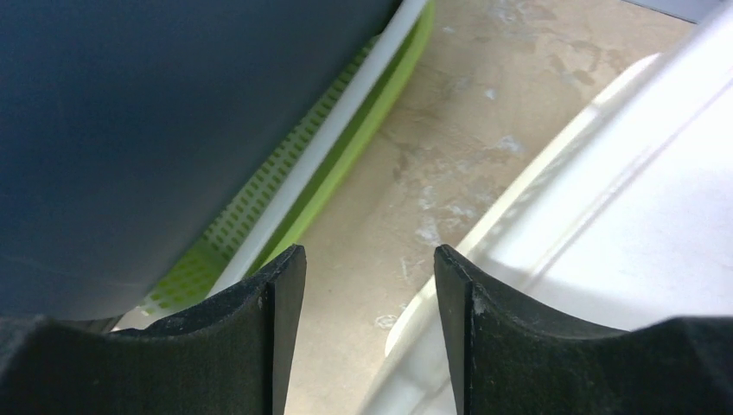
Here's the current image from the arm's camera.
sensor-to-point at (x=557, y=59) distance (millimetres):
308
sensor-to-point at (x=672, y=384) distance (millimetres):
36
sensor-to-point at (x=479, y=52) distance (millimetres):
325
